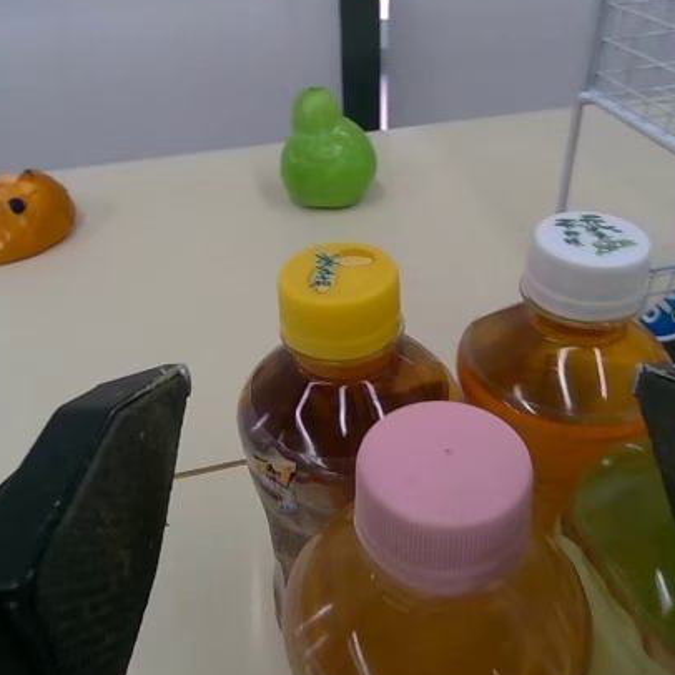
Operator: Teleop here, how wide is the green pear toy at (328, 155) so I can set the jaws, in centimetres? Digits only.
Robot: 6.5
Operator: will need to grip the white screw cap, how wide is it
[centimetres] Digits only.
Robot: 3.0
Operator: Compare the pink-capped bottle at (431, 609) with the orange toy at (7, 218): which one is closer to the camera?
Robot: pink-capped bottle
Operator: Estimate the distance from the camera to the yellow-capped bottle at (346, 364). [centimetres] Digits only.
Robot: 16.3
